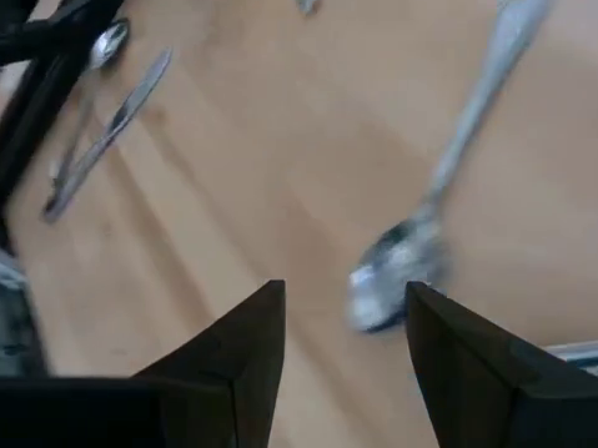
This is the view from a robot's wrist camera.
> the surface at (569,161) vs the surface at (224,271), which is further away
surface at (224,271)
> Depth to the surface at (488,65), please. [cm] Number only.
19.1
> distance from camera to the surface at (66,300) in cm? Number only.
37.2
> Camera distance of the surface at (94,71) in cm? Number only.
41.3
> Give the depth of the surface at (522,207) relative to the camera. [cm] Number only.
17.3
